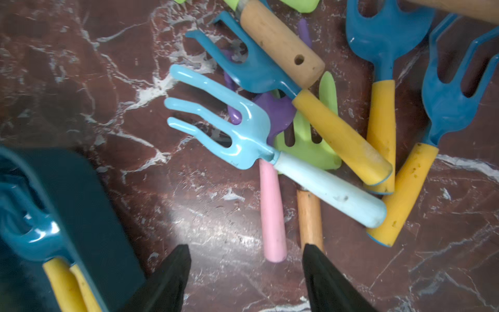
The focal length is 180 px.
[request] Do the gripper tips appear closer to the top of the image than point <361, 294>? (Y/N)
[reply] Y
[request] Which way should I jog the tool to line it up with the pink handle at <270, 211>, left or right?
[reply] right
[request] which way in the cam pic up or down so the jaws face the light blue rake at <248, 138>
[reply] up
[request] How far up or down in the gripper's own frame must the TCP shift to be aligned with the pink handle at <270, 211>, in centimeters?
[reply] 4.1 centimetres down
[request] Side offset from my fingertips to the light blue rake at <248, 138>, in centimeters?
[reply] 0.2 centimetres right
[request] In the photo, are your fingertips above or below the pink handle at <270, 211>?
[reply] below
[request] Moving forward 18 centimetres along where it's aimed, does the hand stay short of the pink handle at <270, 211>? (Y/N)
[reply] N
